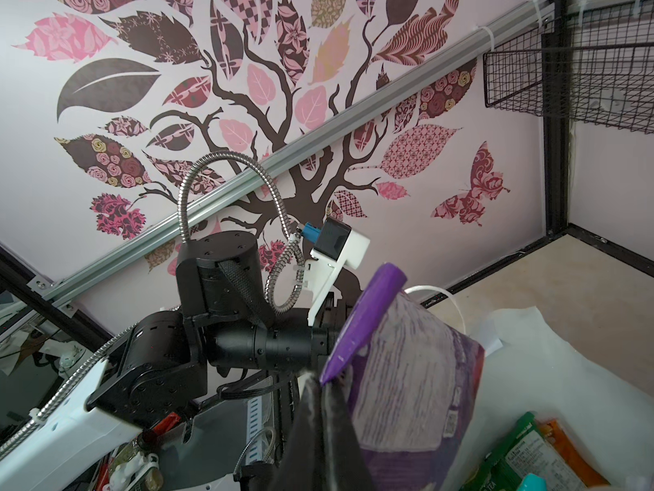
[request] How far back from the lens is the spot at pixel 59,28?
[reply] 35.2 centimetres
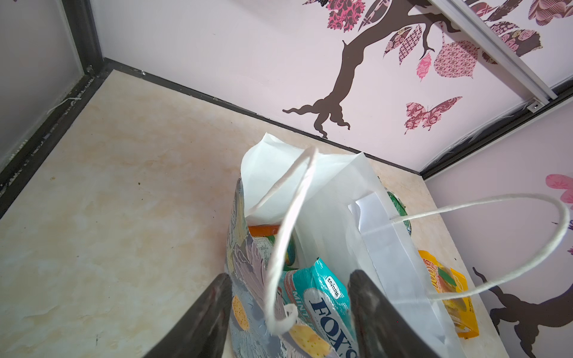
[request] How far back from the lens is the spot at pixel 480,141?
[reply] 76.9 centimetres
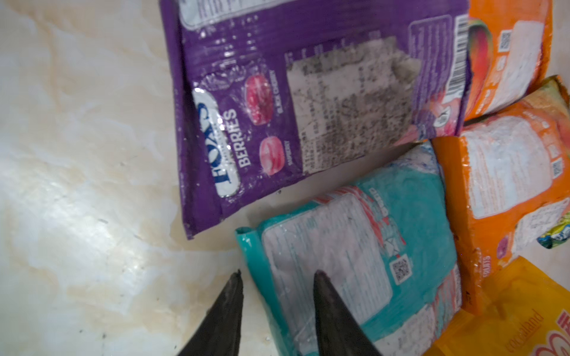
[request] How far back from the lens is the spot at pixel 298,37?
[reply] 7.4 centimetres
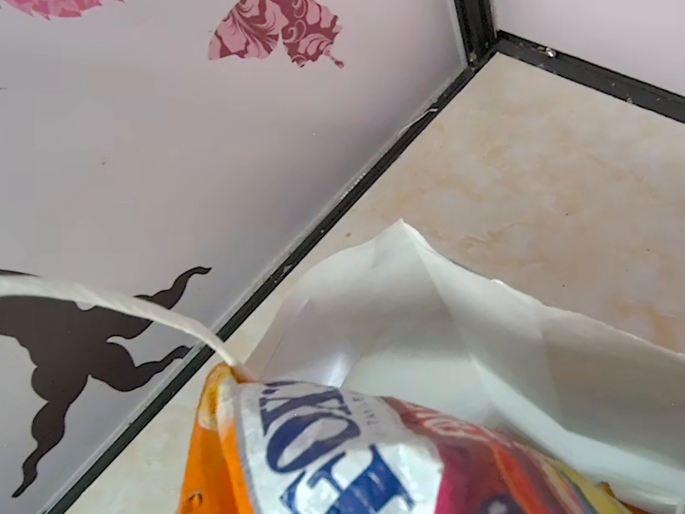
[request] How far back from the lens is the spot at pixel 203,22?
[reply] 48.2 centimetres
